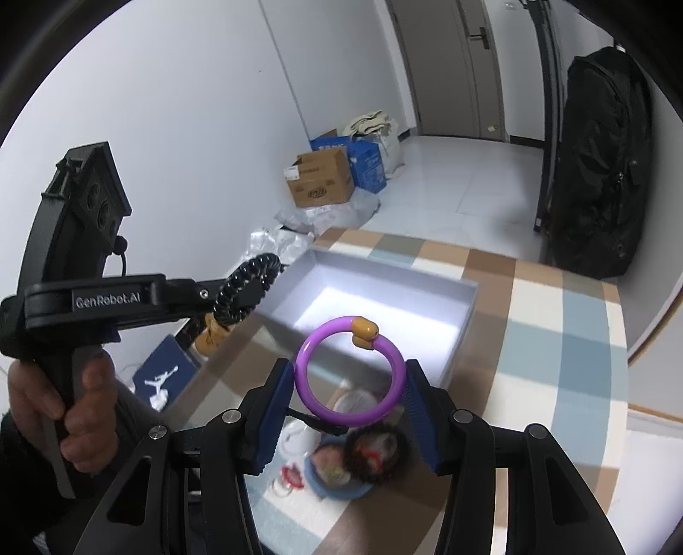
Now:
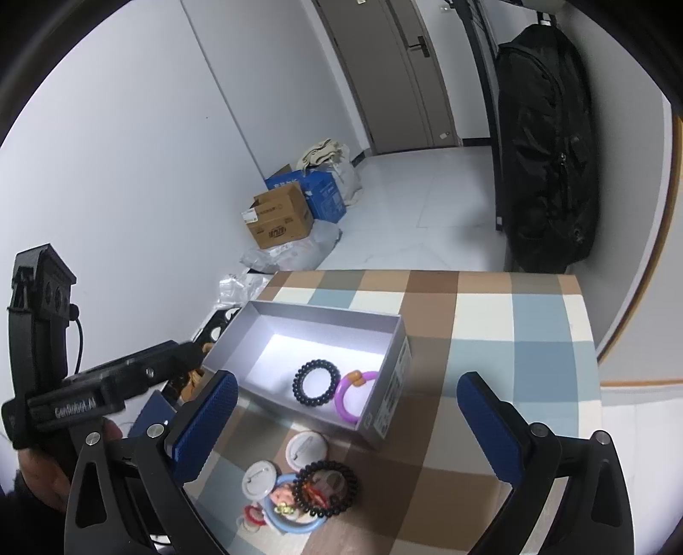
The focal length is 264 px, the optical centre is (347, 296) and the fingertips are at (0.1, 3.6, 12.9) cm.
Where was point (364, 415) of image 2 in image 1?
[443, 373]
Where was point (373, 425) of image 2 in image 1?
[443, 386]
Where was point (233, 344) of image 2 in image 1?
[287, 290]
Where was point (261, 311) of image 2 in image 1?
[320, 260]
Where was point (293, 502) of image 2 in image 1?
[341, 465]
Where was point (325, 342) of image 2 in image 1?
[384, 302]
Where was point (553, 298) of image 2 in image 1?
[597, 301]
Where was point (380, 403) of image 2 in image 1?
[451, 366]
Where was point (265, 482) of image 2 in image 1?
[306, 443]
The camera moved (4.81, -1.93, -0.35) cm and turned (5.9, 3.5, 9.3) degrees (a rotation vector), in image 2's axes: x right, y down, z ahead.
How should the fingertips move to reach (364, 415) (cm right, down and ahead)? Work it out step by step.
Match in image 1: (443, 373)
Lens distortion: too large to triangulate
Depth by eye ≈ 15.3 cm
Right of the camera ≈ 1.1 cm
Down from the camera ≈ 7.4 cm
Offset = (right, down, depth) − fingertips = (1.1, 7.4, 15.3) − (0.1, 3.6, 12.9) = (1.0, 3.8, 2.4) cm
Between the fingers? no
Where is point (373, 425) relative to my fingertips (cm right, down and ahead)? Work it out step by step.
Match in image 1: (443, 386)
Lens distortion: too large to triangulate
Depth by eye ≈ 16.6 cm
Right of the camera ≈ 1.7 cm
Down from the camera ≈ 8.8 cm
Offset = (right, down, depth) − fingertips = (1.7, 8.8, 16.6) − (0.1, 3.6, 12.9) = (1.6, 5.2, 3.7) cm
Between the fingers? no
